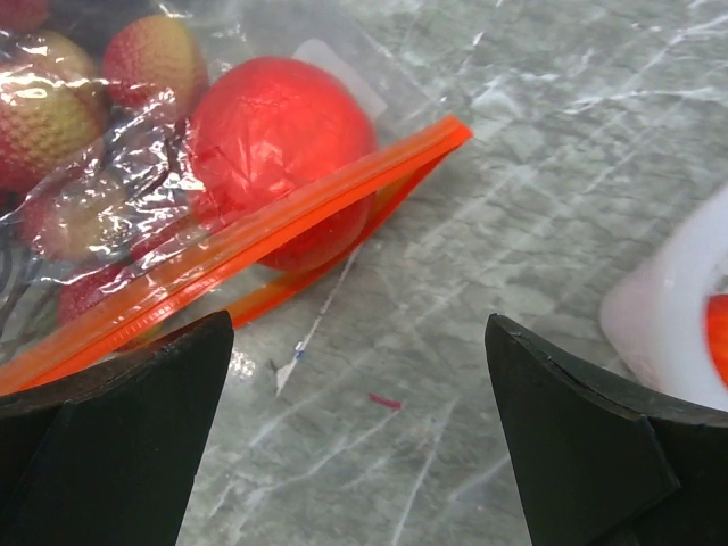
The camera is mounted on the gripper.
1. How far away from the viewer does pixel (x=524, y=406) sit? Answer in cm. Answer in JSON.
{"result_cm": 11.3}
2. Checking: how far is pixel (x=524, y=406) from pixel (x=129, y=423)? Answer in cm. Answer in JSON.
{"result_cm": 9.1}
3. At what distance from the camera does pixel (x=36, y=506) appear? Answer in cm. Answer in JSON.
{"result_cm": 6.7}
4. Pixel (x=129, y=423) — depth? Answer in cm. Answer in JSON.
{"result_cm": 8.9}
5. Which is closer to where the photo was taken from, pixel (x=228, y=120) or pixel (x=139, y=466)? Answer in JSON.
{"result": "pixel (x=139, y=466)"}
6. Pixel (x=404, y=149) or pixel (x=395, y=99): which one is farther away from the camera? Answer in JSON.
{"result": "pixel (x=395, y=99)"}
